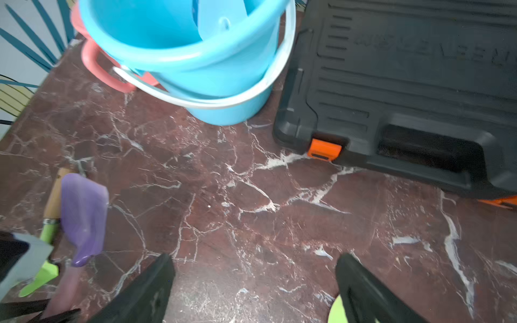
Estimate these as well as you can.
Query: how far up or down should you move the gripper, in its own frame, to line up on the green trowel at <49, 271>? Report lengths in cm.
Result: 12.7 cm down.
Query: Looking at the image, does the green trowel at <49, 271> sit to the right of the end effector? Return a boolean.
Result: False
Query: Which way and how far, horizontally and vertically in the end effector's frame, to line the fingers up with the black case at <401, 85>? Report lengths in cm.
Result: 15.3 cm right and 6.7 cm up.
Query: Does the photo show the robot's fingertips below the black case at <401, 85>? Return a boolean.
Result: True.
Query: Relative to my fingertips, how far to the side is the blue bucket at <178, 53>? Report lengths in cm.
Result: 5.4 cm left.
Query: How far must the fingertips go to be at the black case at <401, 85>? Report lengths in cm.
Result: 21.9 cm.
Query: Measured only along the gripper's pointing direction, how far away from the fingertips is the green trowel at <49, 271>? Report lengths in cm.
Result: 7.6 cm.
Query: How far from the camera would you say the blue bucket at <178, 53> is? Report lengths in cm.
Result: 12.6 cm.
